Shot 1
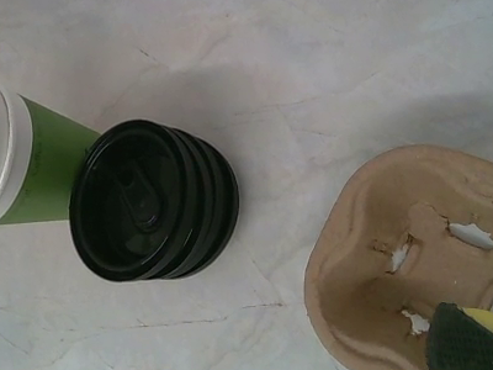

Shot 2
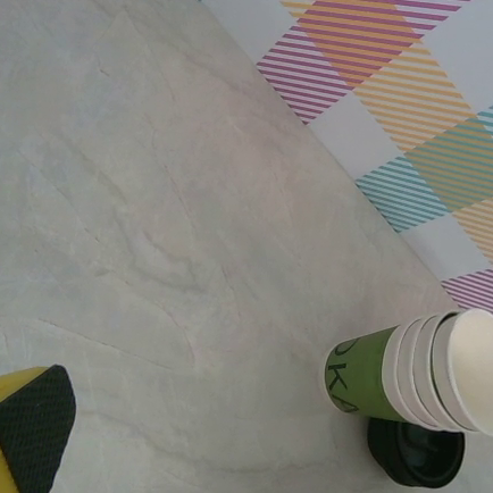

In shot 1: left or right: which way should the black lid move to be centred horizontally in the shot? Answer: right
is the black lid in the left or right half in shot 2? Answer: right
